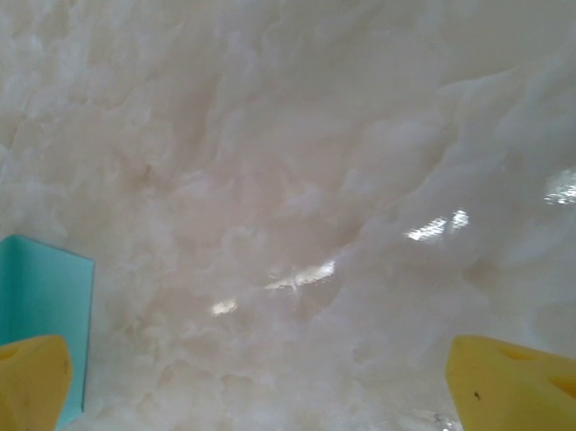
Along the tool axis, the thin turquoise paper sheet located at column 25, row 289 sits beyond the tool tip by 15.5 centimetres.
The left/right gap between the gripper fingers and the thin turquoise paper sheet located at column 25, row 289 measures 16.5 centimetres left.
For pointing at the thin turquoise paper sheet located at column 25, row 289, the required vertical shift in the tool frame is down.
